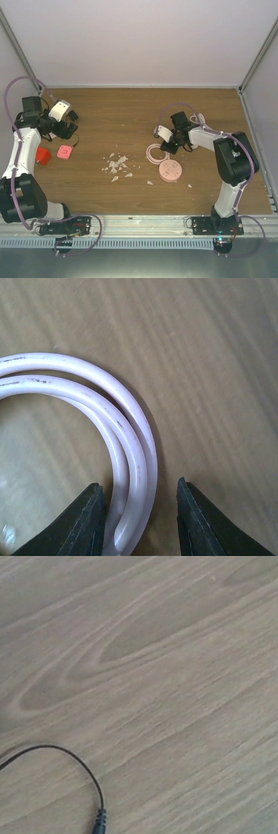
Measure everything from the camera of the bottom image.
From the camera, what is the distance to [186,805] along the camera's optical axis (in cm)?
27.6

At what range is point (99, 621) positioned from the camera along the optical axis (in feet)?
0.985

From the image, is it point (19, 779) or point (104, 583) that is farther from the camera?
point (104, 583)

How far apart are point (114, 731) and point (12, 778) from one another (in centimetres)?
6.9

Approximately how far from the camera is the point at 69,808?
0.273 metres

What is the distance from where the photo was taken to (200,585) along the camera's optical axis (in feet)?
1.013

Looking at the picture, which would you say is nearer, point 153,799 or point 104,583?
point 153,799

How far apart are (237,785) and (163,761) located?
0.149 ft

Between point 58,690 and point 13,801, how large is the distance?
0.240ft

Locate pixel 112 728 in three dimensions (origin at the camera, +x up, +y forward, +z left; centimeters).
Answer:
(-2.1, 28.4, 1.7)

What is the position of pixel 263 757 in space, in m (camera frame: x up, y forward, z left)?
(-0.037, 0.284, -0.073)

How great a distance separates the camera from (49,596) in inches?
11.93

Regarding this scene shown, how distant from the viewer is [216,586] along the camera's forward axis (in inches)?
12.16

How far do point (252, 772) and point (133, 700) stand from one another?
0.271ft

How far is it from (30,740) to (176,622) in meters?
0.120

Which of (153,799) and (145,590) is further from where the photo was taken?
(145,590)

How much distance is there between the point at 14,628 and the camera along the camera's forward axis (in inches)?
11.68

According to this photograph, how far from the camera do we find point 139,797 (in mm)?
276

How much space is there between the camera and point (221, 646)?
0.982 ft

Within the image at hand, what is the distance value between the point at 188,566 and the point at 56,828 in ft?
0.623

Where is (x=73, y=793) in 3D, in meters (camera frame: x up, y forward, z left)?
(-0.059, 0.275, 0.039)
